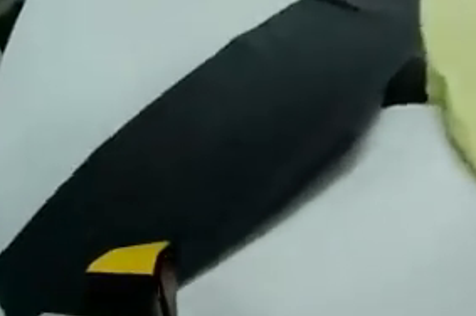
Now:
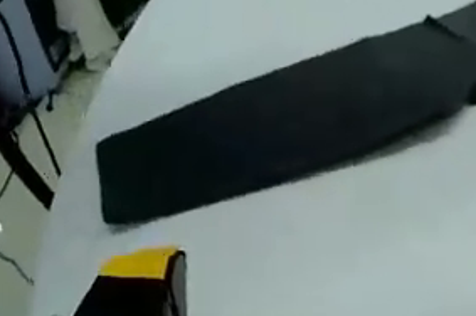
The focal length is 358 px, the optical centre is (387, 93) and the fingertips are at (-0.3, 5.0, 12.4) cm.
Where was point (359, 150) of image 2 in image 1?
[275, 202]
